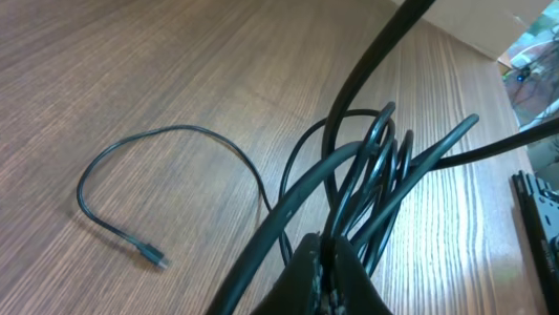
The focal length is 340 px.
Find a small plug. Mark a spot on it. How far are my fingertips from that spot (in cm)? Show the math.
Where the fingertips would meet: pixel (325, 251), depth ≈ 9.5 cm
Small plug: pixel (150, 251), depth ≈ 26.4 cm
Ahead = object depth − fingertip depth = 26.4 − 9.5 = 16.9 cm
Right of the fingertips ≈ -13.9 cm
Down from the fingertips ≈ 6.0 cm
Straight-line distance = √(ahead² + right² + down²) = √(16.9² + (-13.9)² + 6.0²) = 22.7 cm
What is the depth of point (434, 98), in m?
0.602
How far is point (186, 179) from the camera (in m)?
0.316
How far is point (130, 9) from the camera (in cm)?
41.8
